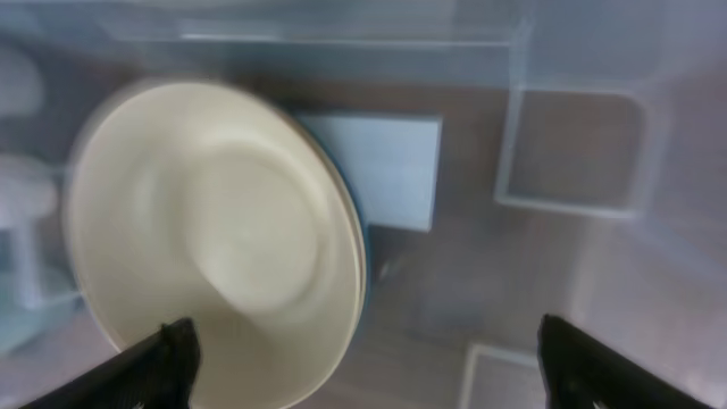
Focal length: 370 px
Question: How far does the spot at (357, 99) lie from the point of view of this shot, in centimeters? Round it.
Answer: 25 cm

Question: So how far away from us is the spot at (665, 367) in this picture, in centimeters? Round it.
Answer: 22 cm

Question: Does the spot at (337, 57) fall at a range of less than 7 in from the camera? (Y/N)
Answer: N

